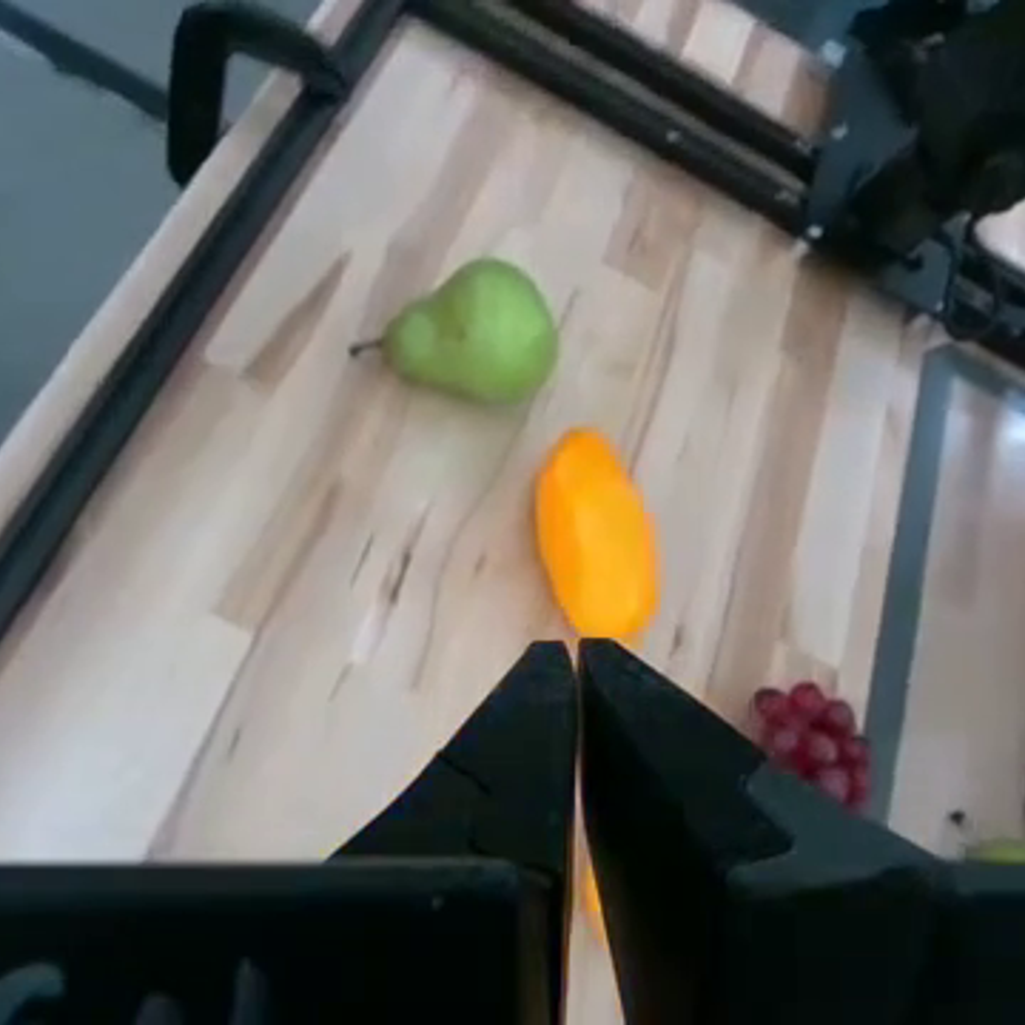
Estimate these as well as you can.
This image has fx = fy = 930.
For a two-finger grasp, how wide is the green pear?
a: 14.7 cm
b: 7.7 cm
b
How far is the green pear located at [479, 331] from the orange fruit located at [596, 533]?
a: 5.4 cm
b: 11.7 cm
b
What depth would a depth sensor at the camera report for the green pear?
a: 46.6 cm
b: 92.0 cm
a
